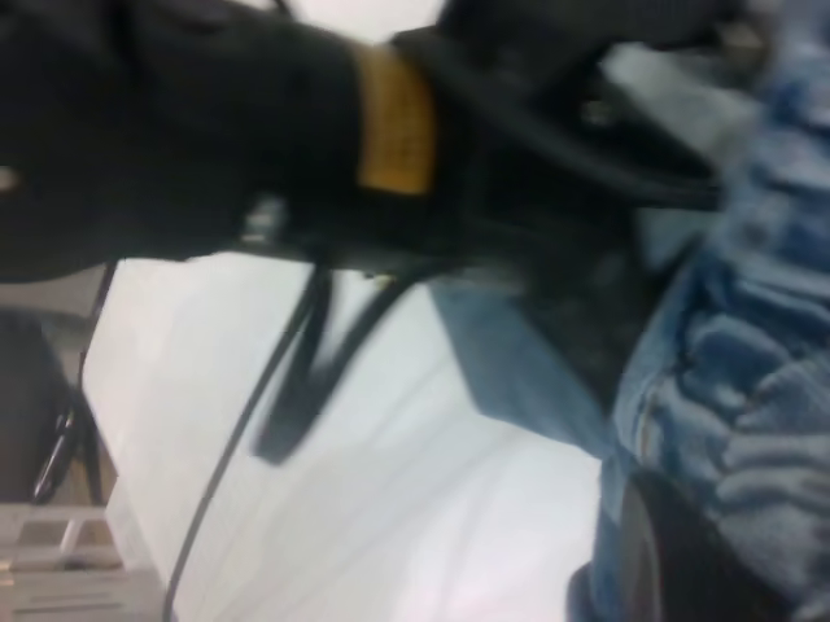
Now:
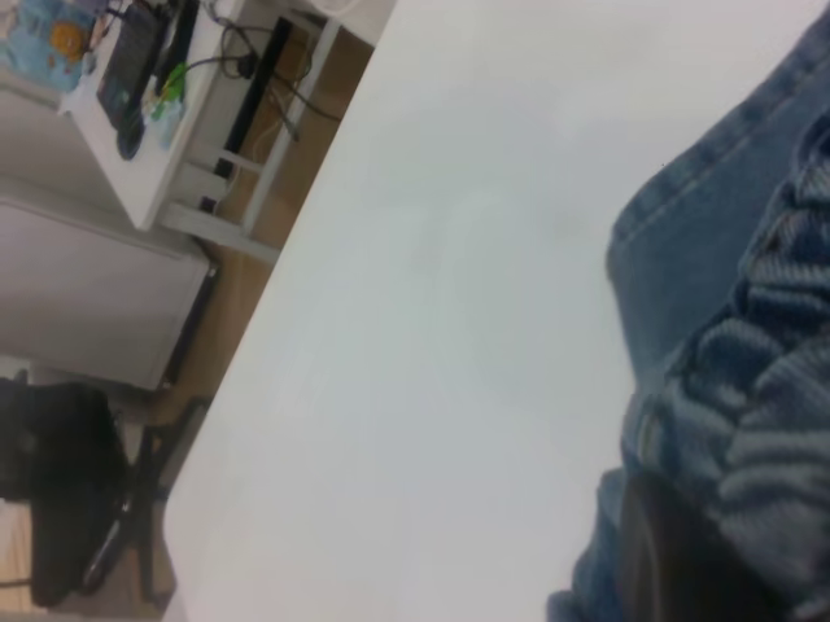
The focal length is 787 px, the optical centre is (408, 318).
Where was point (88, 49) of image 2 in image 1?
out of view
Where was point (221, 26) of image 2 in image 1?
out of view
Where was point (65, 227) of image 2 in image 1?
out of view
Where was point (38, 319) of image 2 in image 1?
out of view
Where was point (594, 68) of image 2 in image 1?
out of view
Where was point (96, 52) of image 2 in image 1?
out of view
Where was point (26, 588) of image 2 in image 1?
out of view
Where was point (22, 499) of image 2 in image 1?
out of view
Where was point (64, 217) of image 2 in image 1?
out of view
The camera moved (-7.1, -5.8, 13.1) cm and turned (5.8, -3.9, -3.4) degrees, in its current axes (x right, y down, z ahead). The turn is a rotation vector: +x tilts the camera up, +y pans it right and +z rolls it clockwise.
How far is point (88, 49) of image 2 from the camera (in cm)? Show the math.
In image 1: out of view, so can't triangulate
Estimated depth ≈ 227.3 cm
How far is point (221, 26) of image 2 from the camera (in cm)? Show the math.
In image 1: out of view, so can't triangulate
Estimated depth ≈ 142.7 cm
